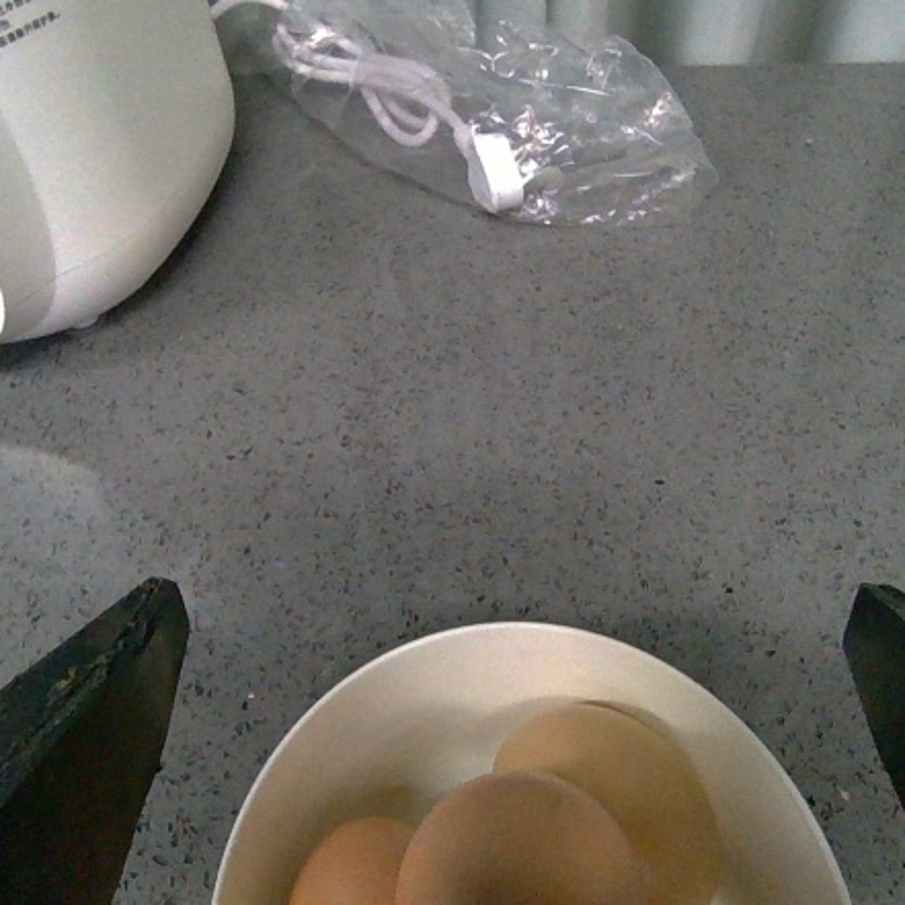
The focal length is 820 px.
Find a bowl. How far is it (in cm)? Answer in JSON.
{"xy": [415, 725], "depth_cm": 18.8}
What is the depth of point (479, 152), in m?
0.364
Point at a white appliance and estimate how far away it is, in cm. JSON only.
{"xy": [5, 113], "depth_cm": 25.0}
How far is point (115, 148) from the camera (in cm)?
28.8
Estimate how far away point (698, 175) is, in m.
0.363
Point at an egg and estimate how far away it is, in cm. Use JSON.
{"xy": [520, 838], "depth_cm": 12.2}
